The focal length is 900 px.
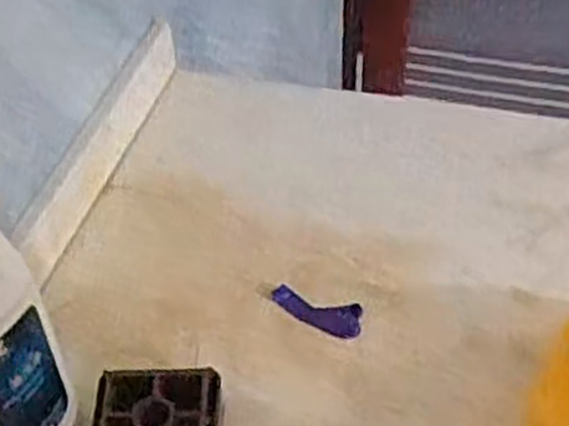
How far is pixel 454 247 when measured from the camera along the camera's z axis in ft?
2.338

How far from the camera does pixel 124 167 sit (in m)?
0.798

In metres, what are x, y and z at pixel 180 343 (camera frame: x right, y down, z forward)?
(-0.075, 0.095, 0.648)

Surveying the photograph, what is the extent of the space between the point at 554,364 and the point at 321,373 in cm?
15.4

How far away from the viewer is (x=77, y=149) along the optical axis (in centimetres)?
75.1

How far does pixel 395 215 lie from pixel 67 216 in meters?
0.264

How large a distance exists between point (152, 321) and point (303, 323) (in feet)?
0.371

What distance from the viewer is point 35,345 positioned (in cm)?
49.6

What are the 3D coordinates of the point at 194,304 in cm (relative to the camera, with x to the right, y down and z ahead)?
(-6.8, 6.9, 67.5)

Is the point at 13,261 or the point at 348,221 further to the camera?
the point at 348,221

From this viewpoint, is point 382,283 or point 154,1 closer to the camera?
point 382,283

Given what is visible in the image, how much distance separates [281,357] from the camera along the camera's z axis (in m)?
0.632

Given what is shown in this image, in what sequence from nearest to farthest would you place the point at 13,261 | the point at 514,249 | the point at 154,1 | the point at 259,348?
the point at 13,261, the point at 259,348, the point at 514,249, the point at 154,1

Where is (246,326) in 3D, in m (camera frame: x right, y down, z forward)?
(-0.028, 0.083, 0.654)

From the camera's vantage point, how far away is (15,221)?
667 mm

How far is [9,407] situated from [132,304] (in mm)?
194

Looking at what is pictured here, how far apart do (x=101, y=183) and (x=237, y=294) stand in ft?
0.577

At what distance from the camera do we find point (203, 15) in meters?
1.034

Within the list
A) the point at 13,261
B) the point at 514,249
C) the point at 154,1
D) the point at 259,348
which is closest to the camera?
the point at 13,261

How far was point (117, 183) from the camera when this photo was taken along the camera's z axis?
78.2 centimetres

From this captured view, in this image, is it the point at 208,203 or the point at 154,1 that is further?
the point at 154,1

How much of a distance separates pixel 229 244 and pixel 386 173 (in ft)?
0.486

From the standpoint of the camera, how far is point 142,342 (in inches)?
25.57
